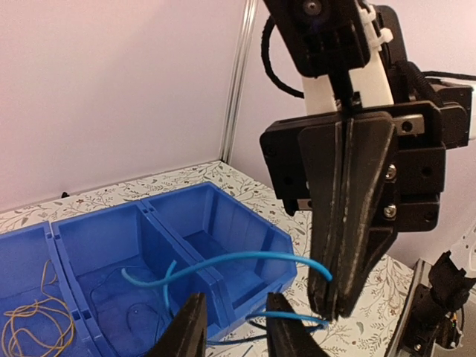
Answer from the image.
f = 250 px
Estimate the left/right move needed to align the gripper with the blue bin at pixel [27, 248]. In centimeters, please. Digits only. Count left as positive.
29.8
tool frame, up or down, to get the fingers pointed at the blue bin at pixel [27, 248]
down
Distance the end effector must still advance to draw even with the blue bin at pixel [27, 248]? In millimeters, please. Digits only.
132
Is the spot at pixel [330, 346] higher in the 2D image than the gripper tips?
no
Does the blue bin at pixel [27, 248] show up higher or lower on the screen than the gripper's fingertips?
higher
